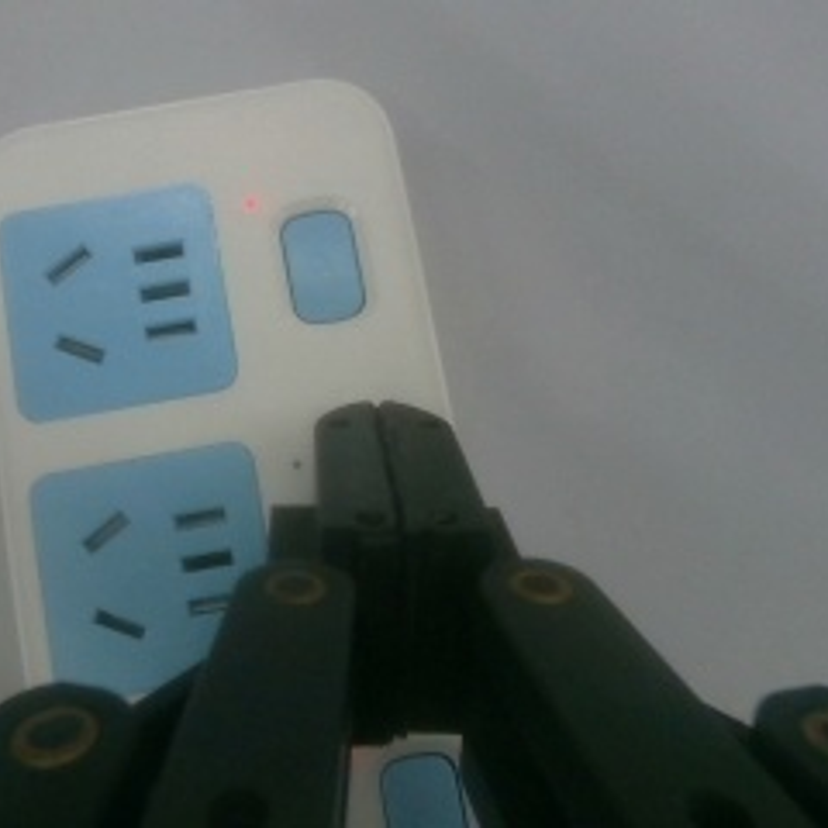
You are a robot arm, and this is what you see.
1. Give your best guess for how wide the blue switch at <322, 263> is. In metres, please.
Something like 0.011m.
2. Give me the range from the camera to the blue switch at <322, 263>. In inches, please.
4.7in from the camera.
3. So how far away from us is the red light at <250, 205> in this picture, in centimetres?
Estimated at 12.1cm.
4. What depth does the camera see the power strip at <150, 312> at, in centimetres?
About 11.7cm.
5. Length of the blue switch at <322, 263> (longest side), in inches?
Somewhere around 0.7in.
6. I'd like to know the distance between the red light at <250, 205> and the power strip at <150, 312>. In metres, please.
The distance is about 0.024m.
